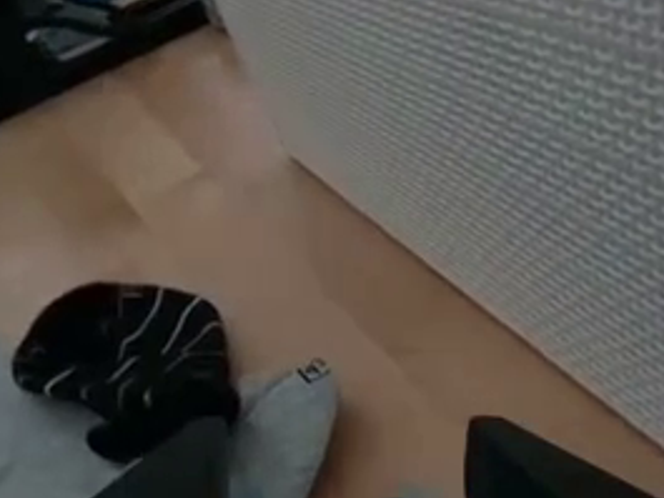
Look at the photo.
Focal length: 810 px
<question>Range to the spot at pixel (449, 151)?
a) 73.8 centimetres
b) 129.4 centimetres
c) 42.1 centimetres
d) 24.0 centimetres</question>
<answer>d</answer>
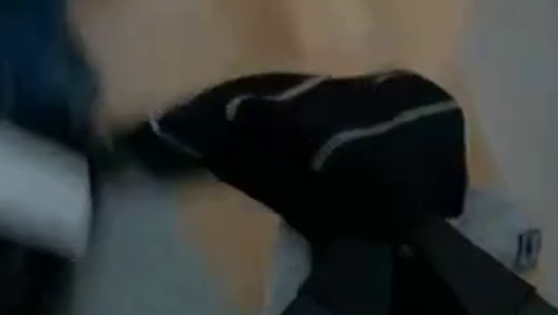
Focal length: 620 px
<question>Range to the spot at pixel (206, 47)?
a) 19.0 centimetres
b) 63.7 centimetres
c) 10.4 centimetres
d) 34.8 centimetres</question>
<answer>d</answer>
